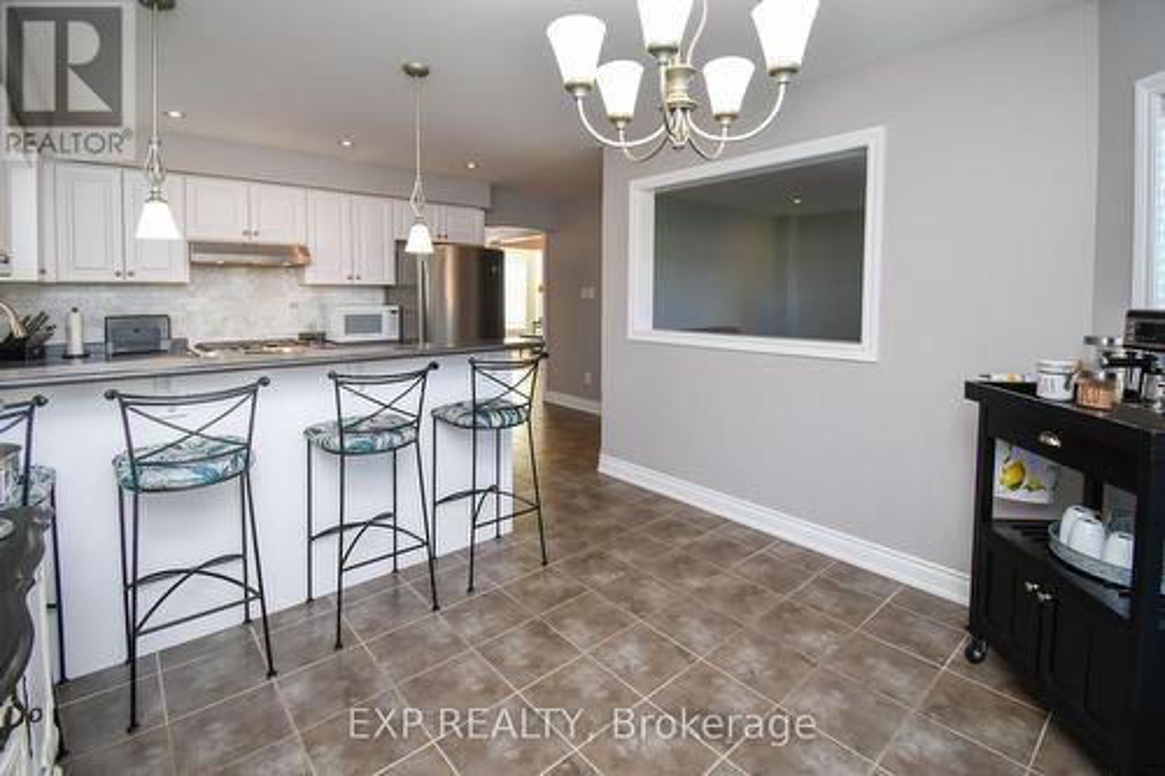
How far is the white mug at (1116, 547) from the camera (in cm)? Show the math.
Edges: (1121, 531), (1121, 568)
Physical size: about 10.3 cm
Apparent size = 568 - 531 = 37 px
Focal length: about 590 px
Distance = focal length * physical size / apparent size = 590 * 10.3 / 37 = 164.2 cm
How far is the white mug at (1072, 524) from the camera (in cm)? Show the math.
Edges: (1060, 541), (1094, 512)
Physical size: about 13.9 cm
Apparent size = sqrt((1094 - 1060)^2 + (541 - 512)^2) = 45 px
Distance = focal length * physical size / apparent size = 590 * 13.9 / 45 = 182.2 cm
